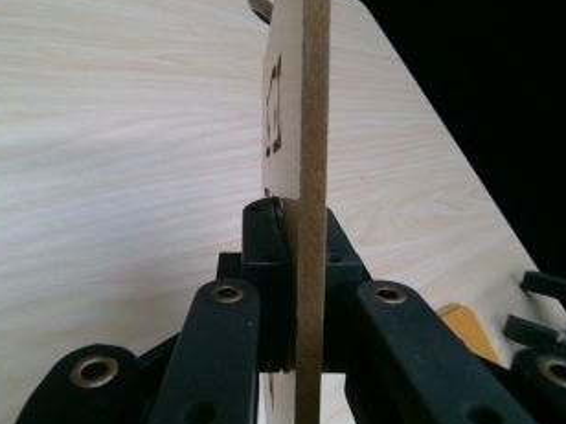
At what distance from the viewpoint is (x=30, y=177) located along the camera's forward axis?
0.200m

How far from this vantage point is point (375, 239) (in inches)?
14.22

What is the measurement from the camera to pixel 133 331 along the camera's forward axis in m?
0.195

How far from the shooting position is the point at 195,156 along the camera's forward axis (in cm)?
27.7

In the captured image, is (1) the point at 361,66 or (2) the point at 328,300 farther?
(1) the point at 361,66

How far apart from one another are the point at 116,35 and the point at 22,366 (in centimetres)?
23.7

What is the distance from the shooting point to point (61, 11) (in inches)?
10.51

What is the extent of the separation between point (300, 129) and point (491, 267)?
1.542 feet

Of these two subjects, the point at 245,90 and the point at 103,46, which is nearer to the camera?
the point at 103,46

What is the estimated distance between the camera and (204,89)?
1.046 ft

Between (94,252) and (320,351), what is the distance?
168mm

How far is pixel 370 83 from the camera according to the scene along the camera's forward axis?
20.66 inches

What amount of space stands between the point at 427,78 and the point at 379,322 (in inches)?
26.07

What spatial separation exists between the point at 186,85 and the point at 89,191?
13.2 cm

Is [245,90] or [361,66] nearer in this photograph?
[245,90]

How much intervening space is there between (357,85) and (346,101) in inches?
2.13

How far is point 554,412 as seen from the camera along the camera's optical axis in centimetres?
5.4

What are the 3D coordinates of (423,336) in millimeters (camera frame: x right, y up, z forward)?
(21, -19, 63)

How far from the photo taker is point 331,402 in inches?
9.72

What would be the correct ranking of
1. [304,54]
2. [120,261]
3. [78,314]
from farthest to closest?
[120,261] > [78,314] > [304,54]

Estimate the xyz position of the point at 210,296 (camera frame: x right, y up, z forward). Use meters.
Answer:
(-0.013, -0.015, 0.072)

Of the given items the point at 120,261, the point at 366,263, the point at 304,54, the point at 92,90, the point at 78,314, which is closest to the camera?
the point at 304,54

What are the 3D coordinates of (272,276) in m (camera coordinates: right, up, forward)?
(-0.002, -0.013, 0.081)
